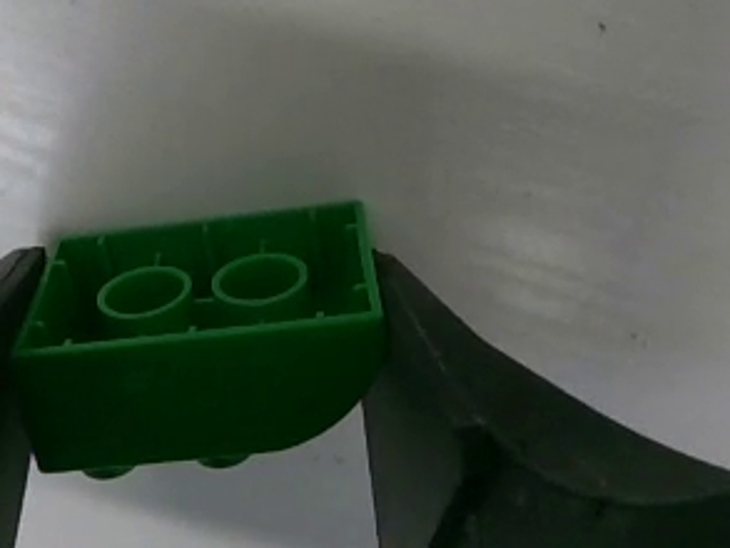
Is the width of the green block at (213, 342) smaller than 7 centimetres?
Yes

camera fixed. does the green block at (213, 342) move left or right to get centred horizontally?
Right

